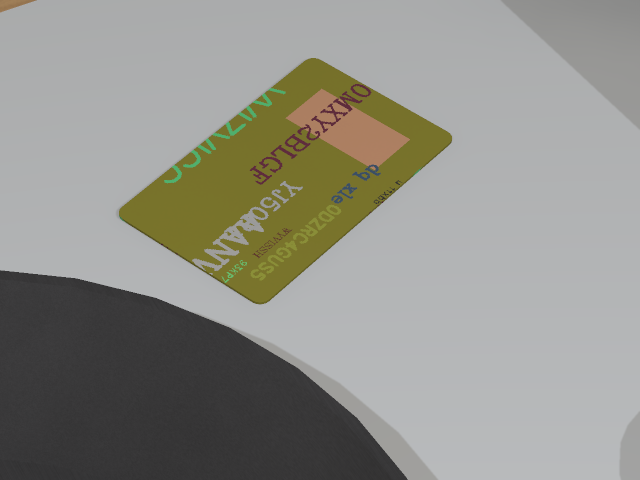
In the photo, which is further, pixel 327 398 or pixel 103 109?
pixel 103 109

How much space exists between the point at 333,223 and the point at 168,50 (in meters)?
0.087

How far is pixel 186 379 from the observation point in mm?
624

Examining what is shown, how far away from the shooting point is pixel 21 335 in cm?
63.3

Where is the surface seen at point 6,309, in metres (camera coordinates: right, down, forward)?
(-0.078, 0.017, 0.632)

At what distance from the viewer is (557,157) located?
726 mm

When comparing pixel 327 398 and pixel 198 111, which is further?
pixel 198 111

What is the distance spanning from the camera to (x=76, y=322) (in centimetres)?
63.1

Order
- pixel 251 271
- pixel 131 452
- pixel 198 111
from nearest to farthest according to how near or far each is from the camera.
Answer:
pixel 131 452 < pixel 251 271 < pixel 198 111

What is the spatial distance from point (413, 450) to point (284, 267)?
0.071 m

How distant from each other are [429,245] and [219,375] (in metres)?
0.103

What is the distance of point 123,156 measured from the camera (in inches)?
28.54

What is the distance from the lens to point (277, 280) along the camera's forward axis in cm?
69.1

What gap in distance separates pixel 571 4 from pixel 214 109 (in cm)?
11.7

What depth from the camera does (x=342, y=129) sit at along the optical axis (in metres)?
0.732

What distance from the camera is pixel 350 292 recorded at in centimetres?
68.9

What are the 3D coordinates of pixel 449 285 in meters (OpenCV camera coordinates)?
(0.035, 0.012, 0.691)
